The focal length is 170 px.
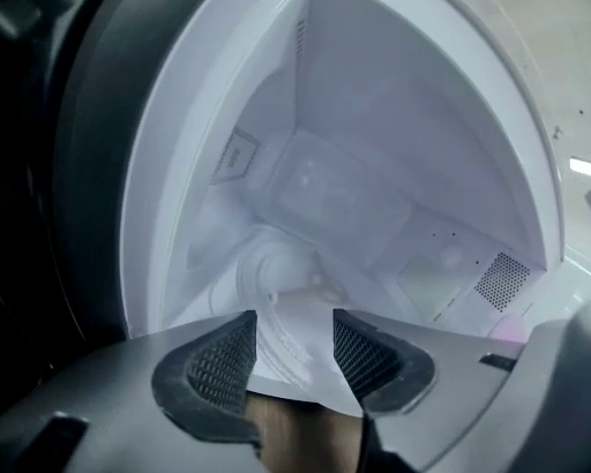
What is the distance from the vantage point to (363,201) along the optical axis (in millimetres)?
311

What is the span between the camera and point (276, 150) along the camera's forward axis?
0.832 feet

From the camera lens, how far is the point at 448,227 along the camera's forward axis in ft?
0.720

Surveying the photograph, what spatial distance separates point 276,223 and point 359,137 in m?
0.203

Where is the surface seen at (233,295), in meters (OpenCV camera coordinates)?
(-0.054, 0.052, 0.145)

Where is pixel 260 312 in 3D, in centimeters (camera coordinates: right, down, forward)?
(-3.0, 6.5, 14.1)

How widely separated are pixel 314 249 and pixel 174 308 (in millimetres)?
254

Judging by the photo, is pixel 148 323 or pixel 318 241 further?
pixel 318 241

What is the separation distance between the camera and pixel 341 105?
0.550 ft

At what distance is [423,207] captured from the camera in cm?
28.3

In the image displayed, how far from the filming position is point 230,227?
0.202m

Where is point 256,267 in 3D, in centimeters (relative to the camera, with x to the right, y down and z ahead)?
(-4.5, 3.6, 19.8)

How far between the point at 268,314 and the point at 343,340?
72 millimetres

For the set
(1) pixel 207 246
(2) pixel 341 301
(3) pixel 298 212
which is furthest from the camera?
(3) pixel 298 212

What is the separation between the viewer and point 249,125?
0.462 ft

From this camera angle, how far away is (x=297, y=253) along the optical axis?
0.275 meters

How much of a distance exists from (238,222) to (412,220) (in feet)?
1.029

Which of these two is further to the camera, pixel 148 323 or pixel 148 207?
pixel 148 323

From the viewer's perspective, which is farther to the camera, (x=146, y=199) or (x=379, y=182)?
(x=379, y=182)

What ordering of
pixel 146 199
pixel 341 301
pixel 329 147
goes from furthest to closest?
pixel 329 147, pixel 341 301, pixel 146 199

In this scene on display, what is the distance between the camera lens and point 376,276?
34.0 cm

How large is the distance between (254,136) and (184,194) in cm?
15.7

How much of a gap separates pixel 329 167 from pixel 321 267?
0.562ft
